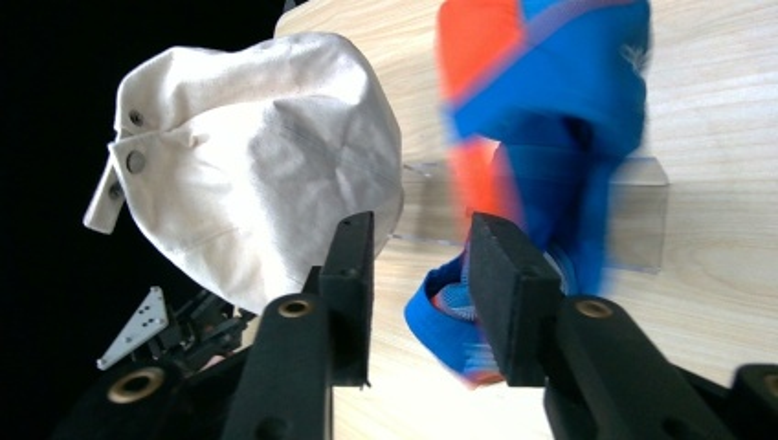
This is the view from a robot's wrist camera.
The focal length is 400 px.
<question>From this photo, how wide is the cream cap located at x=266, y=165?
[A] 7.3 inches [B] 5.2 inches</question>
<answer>A</answer>
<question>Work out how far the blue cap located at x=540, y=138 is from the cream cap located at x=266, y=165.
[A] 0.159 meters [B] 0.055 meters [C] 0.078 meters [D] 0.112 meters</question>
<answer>A</answer>
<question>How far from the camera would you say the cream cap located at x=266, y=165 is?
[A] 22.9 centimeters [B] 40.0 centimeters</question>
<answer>A</answer>
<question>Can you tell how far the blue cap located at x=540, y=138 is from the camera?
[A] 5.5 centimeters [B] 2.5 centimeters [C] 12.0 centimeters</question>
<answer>C</answer>
